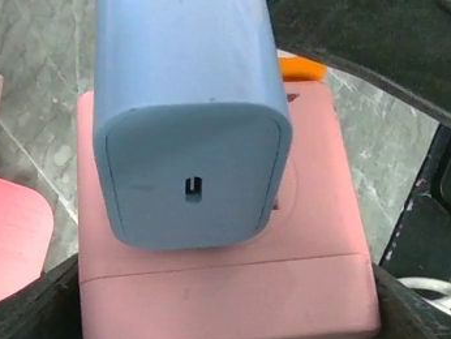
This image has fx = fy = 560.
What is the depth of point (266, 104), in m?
0.07
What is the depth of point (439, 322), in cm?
10.0
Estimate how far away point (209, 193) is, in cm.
8.7
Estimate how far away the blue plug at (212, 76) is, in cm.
7.6
